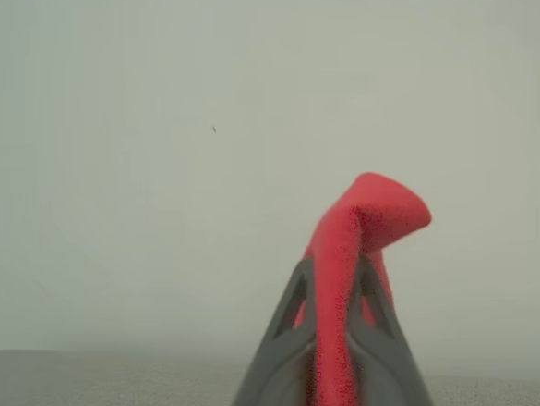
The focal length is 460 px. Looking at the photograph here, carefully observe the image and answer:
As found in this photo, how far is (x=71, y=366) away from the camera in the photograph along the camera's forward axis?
0.49 metres

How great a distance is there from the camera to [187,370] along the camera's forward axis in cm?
43.9

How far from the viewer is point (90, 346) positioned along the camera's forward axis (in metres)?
0.66

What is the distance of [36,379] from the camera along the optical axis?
0.47 metres

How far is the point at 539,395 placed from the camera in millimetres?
306

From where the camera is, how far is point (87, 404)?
41.2 centimetres

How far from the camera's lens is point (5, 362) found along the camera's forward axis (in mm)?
527

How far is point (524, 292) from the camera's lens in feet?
1.42

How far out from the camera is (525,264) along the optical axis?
1.395 ft
